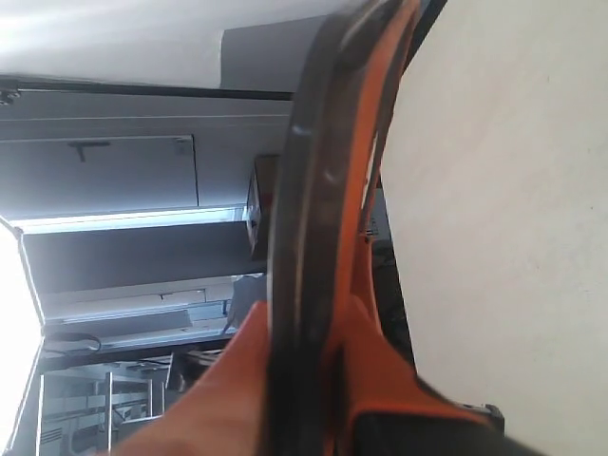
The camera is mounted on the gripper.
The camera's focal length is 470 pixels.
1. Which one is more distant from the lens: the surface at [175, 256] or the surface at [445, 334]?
The surface at [175, 256].
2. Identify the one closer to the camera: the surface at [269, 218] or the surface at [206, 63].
Going with the surface at [206, 63].
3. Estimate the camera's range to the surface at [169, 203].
It's about 2.46m away.
